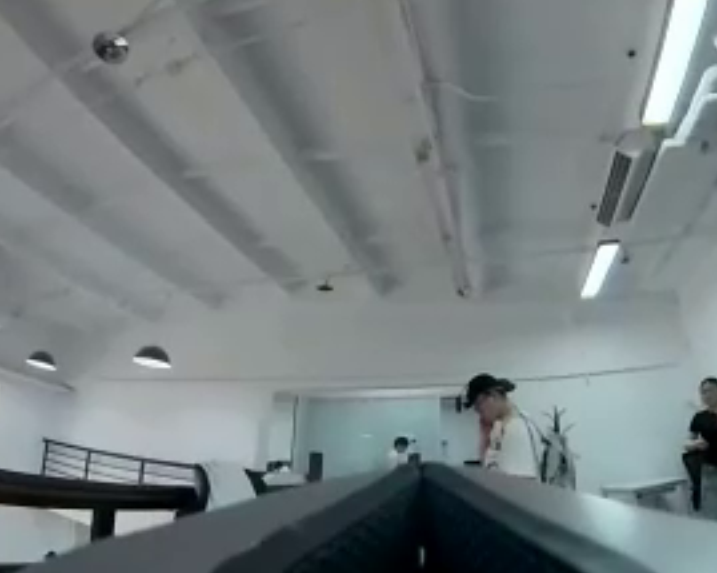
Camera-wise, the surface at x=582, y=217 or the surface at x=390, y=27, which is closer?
The surface at x=390, y=27.
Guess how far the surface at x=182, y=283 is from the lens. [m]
Approx. 5.34 m.
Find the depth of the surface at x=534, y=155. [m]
Approx. 2.88 m.
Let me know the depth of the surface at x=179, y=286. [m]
Approx. 5.28 m.
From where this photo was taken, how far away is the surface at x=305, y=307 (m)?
Approx. 5.67 m.
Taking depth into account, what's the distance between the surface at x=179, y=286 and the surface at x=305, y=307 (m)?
Approx. 1.72 m.
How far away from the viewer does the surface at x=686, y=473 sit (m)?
Approx. 3.40 m.
